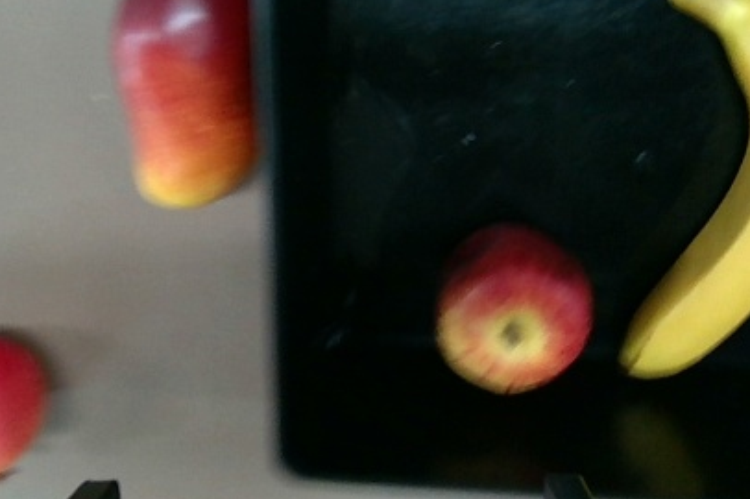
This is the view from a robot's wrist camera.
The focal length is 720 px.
is a 10 cm opening between the fingers wide enough for the apple?
yes
Considering the location of the bin located at [525, 85], what displacement along the camera's left/right, up/down and forward/back would the apple located at [516, 311] need to reach it? (in centimetres) No need to be exact.
right by 1, up by 10, forward by 2
